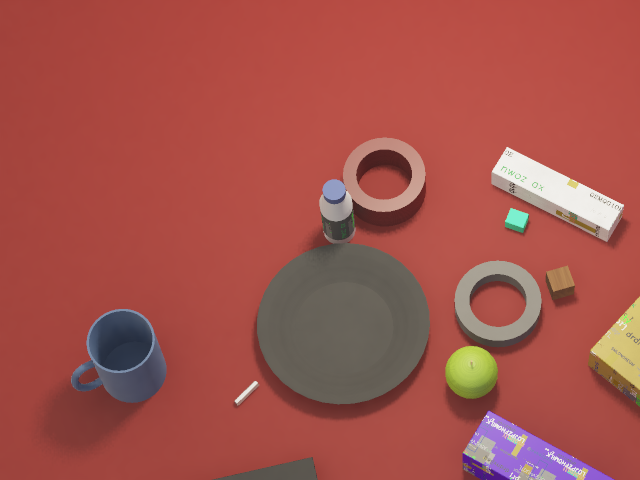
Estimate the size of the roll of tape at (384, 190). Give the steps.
True span: about 12.1 cm
Endpoints: (384, 138), (384, 226)
Span in pixels = 226 - 138 = 88 px
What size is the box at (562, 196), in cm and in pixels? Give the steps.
True span: about 18.1 cm
Endpoints: (497, 164), (616, 223)
Span in pixels = sqrt((616 - 497)^2 + (223 - 164)^2) = 133 px
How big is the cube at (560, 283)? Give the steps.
True span: about 3.7 cm
Endpoints: (556, 269), (564, 296)
Span in pixels = sqrt((564 - 556)^2 + (296 - 269)^2) = 28 px
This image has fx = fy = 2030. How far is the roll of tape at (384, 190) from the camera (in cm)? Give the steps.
Depth = focal length * true span / span in pixels = 2030 * 12.1 / 88 = 279.1 cm
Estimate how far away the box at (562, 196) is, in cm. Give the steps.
Depth = focal length * true span / span in pixels = 2030 * 18.1 / 133 = 276.3 cm
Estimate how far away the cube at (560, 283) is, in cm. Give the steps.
Depth = focal length * true span / span in pixels = 2030 * 3.7 / 28 = 268.2 cm
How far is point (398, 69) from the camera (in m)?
2.88
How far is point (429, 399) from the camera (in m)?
2.67
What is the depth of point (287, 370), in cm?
268.6
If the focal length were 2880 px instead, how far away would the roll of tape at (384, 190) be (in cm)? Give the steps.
Depth = focal length * true span / span in pixels = 2880 * 12.1 / 88 = 396.0 cm
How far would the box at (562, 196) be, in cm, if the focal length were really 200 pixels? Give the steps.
Depth = focal length * true span / span in pixels = 200 * 18.1 / 133 = 27.2 cm
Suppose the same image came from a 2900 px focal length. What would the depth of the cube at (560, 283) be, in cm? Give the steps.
Depth = focal length * true span / span in pixels = 2900 * 3.7 / 28 = 383.2 cm
